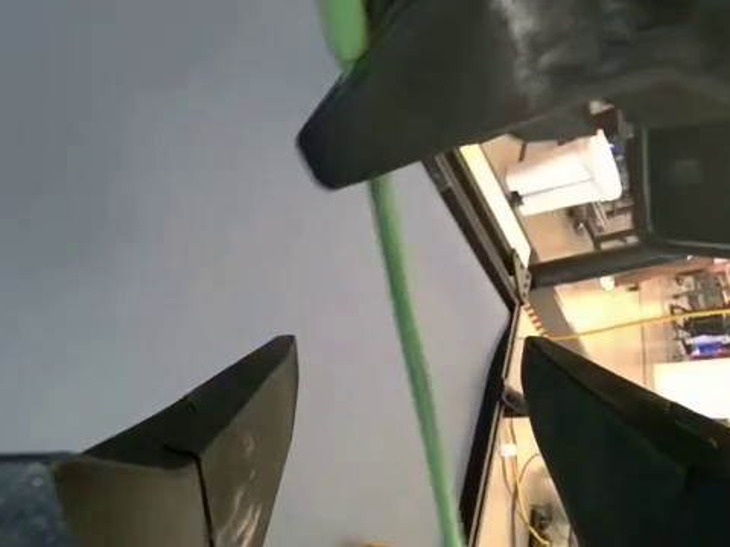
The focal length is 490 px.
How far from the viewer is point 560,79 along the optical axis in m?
0.090

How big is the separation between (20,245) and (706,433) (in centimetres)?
27.5

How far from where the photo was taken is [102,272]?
26.5 cm

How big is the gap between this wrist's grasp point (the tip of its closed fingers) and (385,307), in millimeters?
360

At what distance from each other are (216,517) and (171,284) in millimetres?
254

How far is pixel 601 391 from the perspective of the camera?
0.077 meters

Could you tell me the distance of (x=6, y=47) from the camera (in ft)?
0.815

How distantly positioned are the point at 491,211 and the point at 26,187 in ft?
1.878

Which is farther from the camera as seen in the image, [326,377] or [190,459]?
[326,377]

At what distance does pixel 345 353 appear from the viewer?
1.347 ft

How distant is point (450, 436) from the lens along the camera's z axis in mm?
517

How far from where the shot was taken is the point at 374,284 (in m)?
0.463

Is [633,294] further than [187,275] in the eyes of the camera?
Yes

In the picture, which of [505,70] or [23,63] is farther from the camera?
[23,63]

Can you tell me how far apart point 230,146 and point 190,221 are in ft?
0.231

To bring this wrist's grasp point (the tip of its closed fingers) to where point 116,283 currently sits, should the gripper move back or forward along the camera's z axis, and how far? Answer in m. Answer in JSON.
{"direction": "forward", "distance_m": 0.160}

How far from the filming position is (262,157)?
37.8cm

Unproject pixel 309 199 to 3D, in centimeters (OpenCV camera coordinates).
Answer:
(-4.6, -6.2, 41.3)

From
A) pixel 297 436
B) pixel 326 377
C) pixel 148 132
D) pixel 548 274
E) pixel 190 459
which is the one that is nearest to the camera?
pixel 190 459

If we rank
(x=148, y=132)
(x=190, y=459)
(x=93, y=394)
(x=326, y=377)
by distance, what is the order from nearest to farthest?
(x=190, y=459), (x=93, y=394), (x=148, y=132), (x=326, y=377)

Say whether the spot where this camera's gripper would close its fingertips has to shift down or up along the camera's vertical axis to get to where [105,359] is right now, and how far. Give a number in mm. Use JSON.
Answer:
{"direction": "down", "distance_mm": 26}

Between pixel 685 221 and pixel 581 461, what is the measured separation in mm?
98

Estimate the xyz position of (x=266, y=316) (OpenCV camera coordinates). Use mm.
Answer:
(-70, 31, 351)

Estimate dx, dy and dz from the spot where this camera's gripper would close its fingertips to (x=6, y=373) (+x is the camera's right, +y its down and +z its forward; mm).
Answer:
(-174, 26, 113)

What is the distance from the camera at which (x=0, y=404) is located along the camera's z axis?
0.217 m

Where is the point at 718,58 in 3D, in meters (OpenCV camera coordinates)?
(0.064, -0.039, 0.088)

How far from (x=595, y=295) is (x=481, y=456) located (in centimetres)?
430.6
